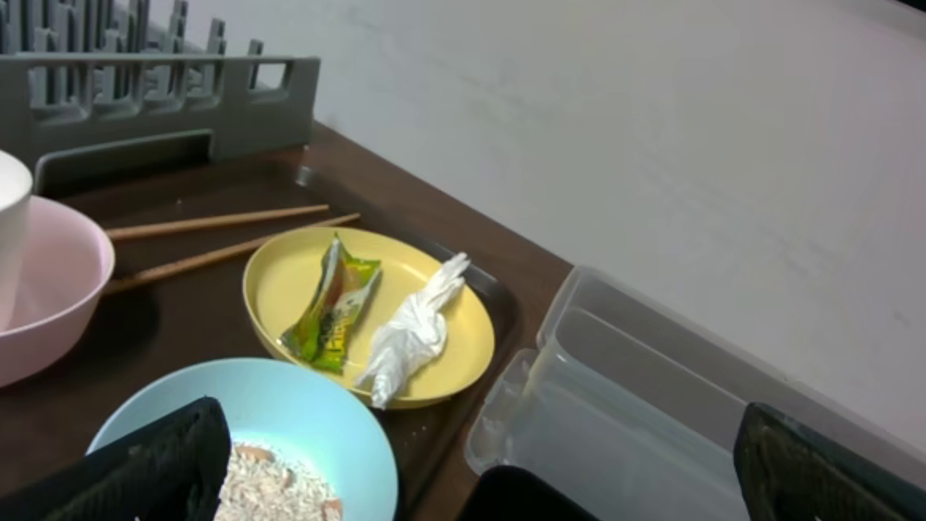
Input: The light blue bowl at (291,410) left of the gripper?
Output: yes
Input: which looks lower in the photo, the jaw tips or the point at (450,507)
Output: the point at (450,507)
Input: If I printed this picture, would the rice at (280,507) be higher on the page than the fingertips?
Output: no
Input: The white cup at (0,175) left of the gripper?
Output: yes
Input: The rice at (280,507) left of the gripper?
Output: yes
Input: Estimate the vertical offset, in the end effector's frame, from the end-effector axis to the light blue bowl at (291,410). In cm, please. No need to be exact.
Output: down 11 cm
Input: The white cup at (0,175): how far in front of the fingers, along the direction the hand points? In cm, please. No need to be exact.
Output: 15 cm
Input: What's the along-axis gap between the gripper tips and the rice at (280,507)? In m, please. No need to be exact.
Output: 0.10 m
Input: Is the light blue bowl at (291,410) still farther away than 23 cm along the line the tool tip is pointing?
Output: no
